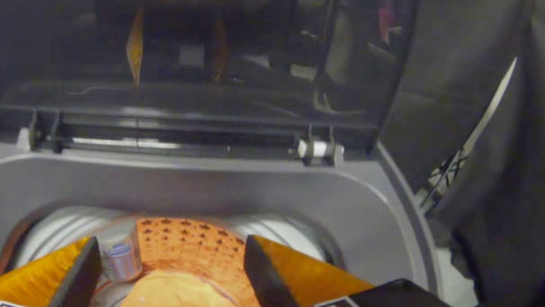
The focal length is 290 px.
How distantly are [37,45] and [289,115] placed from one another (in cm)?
20.1

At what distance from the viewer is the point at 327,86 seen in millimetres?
226

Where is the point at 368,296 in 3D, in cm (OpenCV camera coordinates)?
(3.8, 5.6, 8.7)

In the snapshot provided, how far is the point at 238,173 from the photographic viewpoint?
0.215 meters

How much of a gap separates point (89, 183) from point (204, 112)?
10.9 centimetres

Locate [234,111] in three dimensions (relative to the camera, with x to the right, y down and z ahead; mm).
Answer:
(-29, -37, 223)

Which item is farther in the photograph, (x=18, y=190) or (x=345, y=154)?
(x=345, y=154)

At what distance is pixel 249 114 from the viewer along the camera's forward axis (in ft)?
0.749

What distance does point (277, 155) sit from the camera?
240 mm

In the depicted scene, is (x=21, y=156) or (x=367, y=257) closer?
(x=21, y=156)

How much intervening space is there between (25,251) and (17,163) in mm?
80

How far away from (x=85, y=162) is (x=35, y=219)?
75 millimetres

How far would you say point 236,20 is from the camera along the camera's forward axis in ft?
0.551

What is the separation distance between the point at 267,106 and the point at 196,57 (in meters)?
0.071

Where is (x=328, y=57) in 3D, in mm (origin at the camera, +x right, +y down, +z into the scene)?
(45, -78, 207)

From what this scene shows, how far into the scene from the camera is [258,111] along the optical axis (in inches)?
8.97

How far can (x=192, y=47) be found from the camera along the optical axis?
0.175 meters

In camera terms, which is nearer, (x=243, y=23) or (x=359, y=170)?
(x=243, y=23)

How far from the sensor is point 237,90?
0.688ft

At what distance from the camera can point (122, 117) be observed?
0.198 m

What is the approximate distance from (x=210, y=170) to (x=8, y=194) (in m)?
0.157
